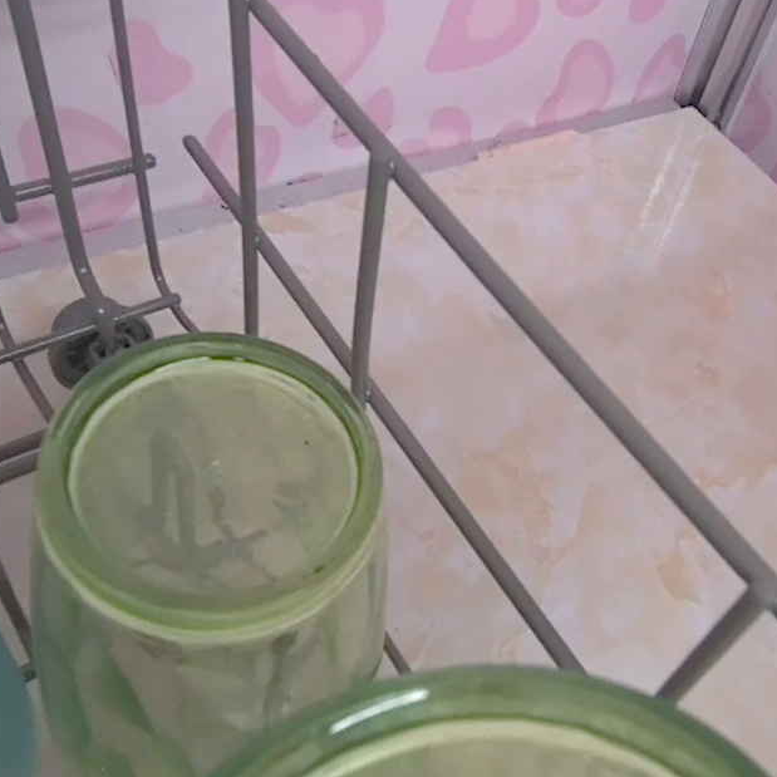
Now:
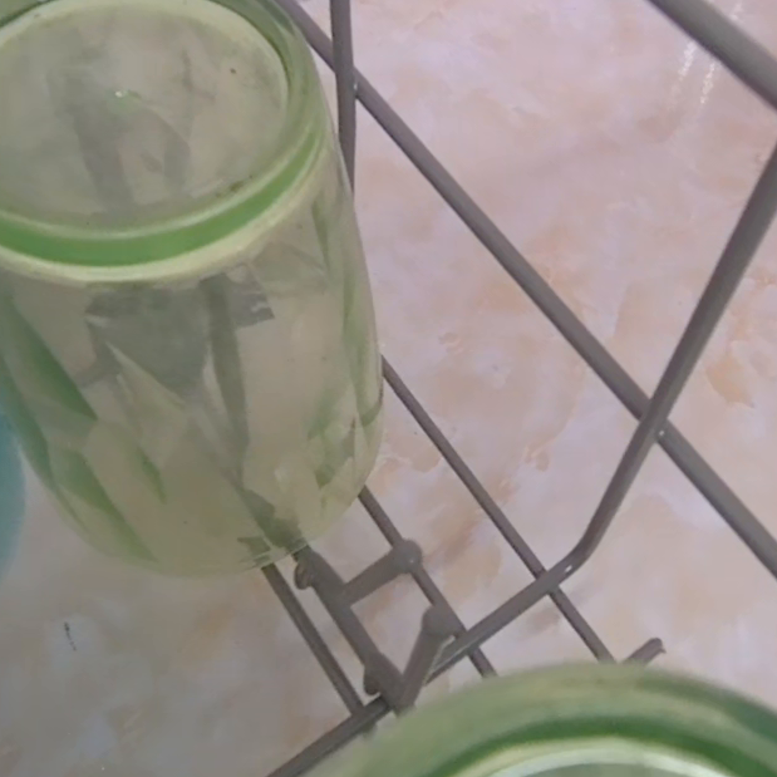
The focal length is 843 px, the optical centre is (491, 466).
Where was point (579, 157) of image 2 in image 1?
[545, 361]
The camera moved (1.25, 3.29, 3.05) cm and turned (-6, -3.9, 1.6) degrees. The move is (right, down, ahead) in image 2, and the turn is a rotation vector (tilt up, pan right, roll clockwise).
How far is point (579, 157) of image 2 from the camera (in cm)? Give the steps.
Same point in image 1: (545, 361)
Lens distortion: small, but non-square pixels can throw off triangulation
Depth ≈ 34.6 cm
